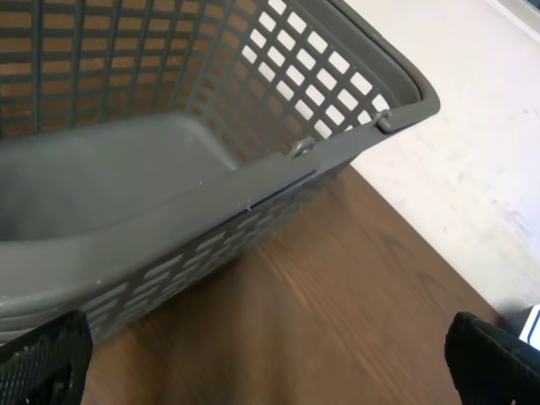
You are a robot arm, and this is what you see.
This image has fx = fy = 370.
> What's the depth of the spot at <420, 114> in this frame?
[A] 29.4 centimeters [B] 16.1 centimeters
[A] 29.4 centimeters
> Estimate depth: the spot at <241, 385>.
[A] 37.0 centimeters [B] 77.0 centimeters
[A] 37.0 centimeters
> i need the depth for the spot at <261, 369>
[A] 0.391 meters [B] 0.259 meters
[A] 0.391 meters
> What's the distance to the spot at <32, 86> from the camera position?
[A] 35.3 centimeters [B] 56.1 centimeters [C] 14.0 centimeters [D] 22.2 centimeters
[A] 35.3 centimeters
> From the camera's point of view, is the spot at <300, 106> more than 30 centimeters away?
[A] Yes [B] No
[A] Yes
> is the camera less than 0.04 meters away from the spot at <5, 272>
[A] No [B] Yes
[A] No
